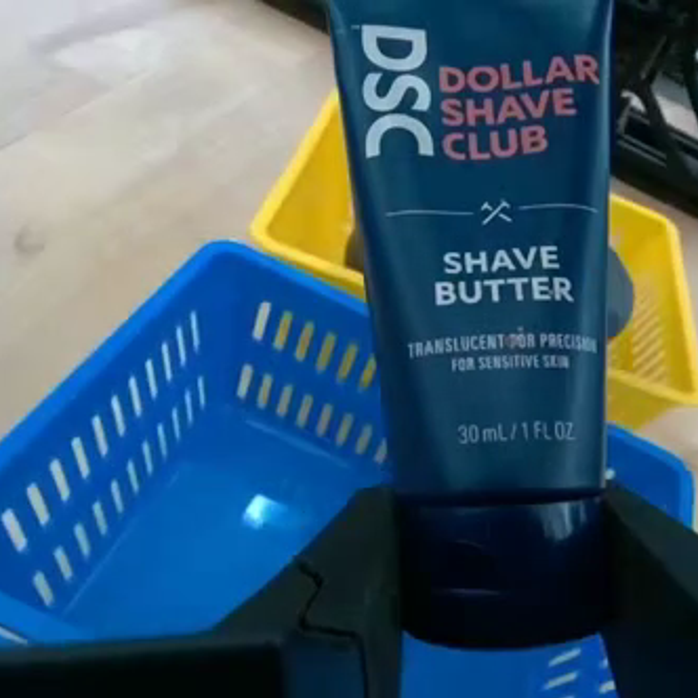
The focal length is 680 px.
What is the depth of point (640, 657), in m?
0.081
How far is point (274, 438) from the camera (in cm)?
22.0
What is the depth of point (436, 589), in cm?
8.9
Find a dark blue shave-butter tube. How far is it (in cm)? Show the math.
Position in the image: (469, 74)
Edges: (373, 322), (604, 322)
Span in the image = 604 - 373 = 231 px
Physical span ≈ 3.1 cm
Depth = focal length * physical span / span in the image = 680 * 3.1 / 231 = 9.1 cm
